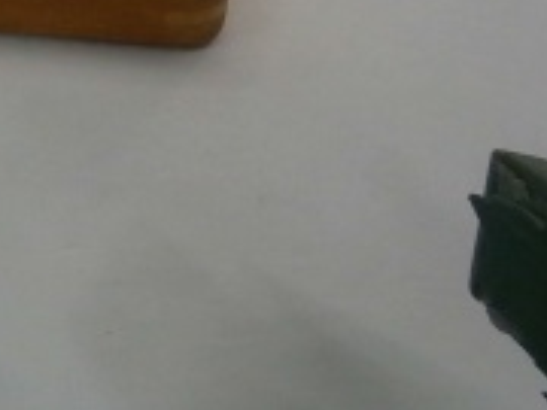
1. Let me know the depth of pixel (302, 214). (in cm) Just the number.
14.6
2. Give me the direct distance from pixel (420, 162) to pixel (10, 283). (in cm) Just the number.
9.4
3. How far is pixel (110, 220) from where the picture was taken? (in cm) Just the number.
13.8
4. How far into the scene is pixel (10, 283), counting from the camera? (in cm) Just the number.
12.8
